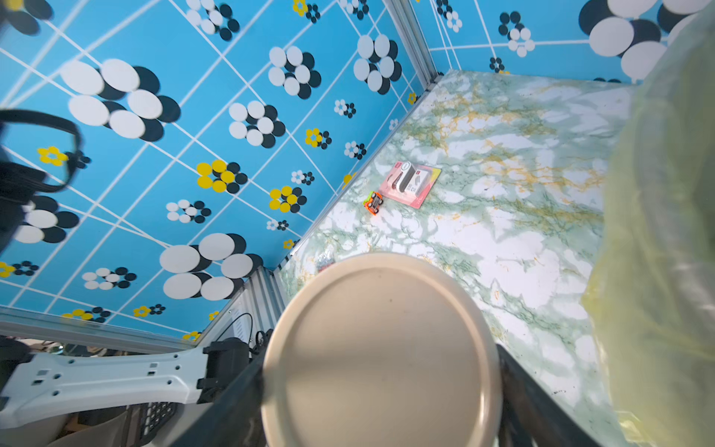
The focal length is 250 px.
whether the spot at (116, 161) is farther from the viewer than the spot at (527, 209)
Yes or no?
yes
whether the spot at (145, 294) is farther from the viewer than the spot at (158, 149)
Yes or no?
yes
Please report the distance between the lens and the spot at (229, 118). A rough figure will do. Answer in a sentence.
I'd estimate 55 cm.
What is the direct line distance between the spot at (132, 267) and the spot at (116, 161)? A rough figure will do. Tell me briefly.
Around 22 cm.
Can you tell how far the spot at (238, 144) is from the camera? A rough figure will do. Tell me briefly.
About 58 cm.
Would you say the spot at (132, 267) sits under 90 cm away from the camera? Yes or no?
yes
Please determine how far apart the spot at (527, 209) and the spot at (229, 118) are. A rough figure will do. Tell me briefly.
Best guess: 62 cm.
